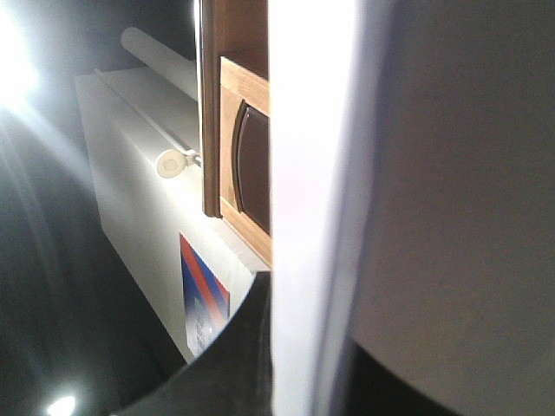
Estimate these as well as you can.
Prompt: Check whether the distance from the camera to point [431, 14] exceeds 41 cm. Yes or no?
Response: No.

Prompt: How far does point [431, 14] sit from point [281, 165]?
Response: Around 15.1 cm, point to point.

Prompt: What's the camera's distance to point [266, 365]?
Response: Approximately 7.4 cm.

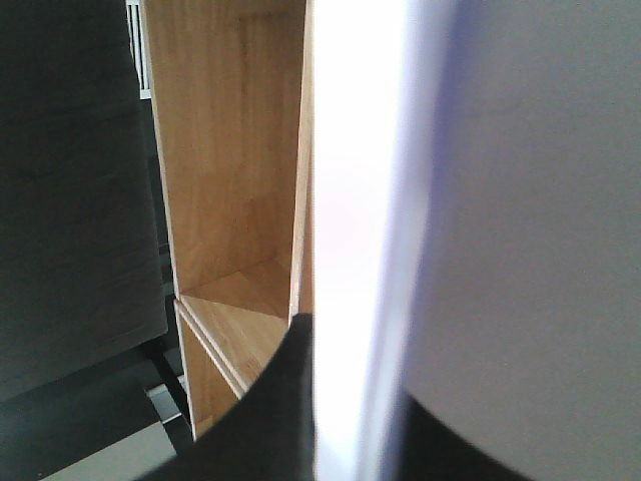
Prompt: Check whether the distance from the camera to point [157, 21] exceeds 40 cm. Yes or no?
Response: Yes.

Prompt: How far does point [157, 21] sit from point [245, 80]?
Response: Around 12.0 cm, point to point.

Prompt: What's the camera's distance to point [104, 435]?
Response: Approximately 155.6 cm.

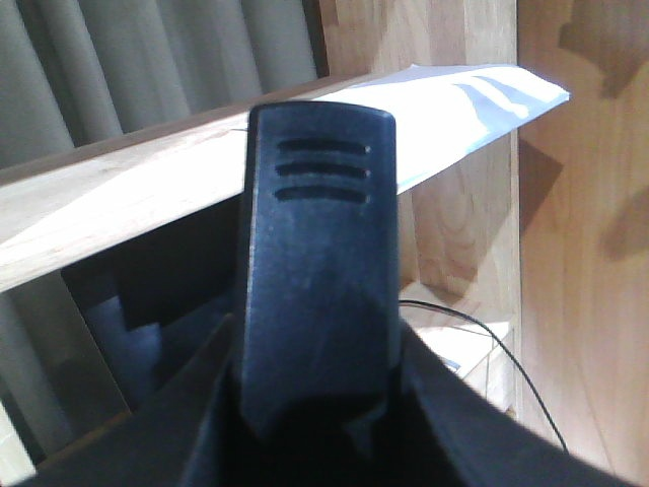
Prompt: Check whether the distance from the camera to point [644, 420] exceeds 100 cm. Yes or no?
Response: No.

Prompt: How far does point [283, 224] sit from point [85, 76]?
Response: Around 64.0 cm, point to point.

Prompt: What's the camera's distance to point [600, 167]?
Response: Approximately 63.2 cm.

